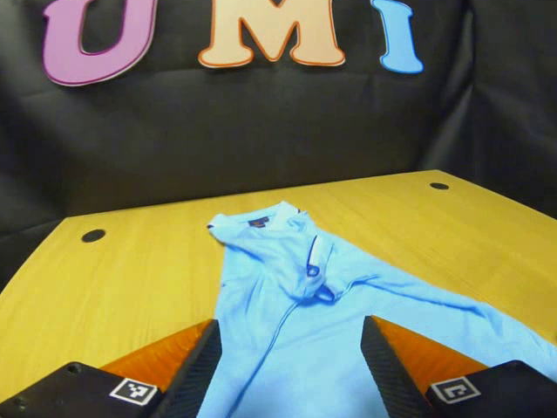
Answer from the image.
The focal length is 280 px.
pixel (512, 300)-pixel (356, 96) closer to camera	pixel (512, 300)
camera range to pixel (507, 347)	7.0 inches
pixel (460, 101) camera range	26.6 inches
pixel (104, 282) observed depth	12.8 inches
